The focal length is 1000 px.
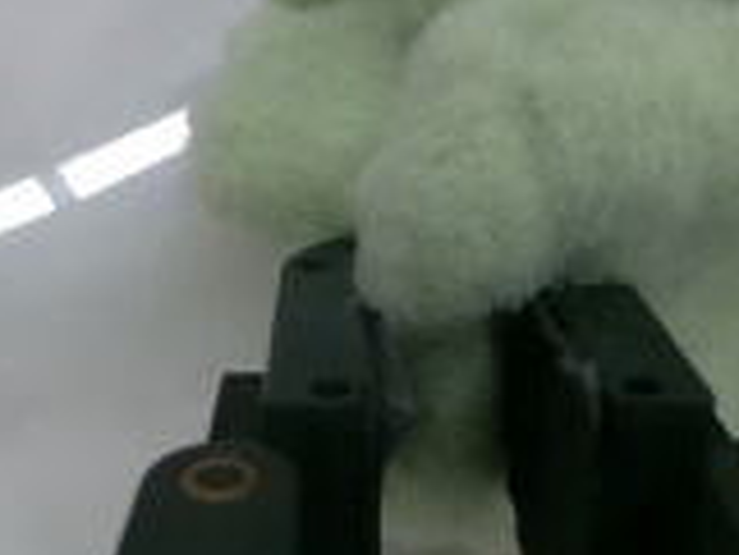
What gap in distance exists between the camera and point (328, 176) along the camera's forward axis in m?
0.09

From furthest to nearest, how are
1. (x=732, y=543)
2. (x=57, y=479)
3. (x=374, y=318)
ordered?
(x=57, y=479)
(x=374, y=318)
(x=732, y=543)

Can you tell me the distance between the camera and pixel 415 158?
0.08 meters

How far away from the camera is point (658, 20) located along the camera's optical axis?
8.5 centimetres

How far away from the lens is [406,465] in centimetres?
9.1

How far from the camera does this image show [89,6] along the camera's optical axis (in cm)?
15.2

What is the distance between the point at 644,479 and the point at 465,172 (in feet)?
0.09

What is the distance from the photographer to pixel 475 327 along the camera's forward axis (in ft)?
0.28

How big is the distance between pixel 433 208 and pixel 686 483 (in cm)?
2.8

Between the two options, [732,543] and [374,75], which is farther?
[374,75]

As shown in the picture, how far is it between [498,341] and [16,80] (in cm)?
9.3

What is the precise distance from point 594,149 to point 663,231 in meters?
0.01

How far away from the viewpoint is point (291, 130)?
9.6cm

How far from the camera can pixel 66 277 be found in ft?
0.47

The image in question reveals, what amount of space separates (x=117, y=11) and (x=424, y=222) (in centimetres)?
9.3

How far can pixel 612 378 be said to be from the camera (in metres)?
0.07

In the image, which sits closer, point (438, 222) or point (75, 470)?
point (438, 222)

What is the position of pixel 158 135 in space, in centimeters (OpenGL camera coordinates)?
(-3.2, 2.2, -15.2)

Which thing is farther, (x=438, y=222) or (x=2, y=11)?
(x=2, y=11)

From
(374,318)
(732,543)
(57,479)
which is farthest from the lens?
(57,479)

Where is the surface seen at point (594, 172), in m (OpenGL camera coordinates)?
(0.018, 0.009, -0.081)

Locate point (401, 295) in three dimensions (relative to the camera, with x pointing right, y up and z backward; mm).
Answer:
(3, -1, -84)
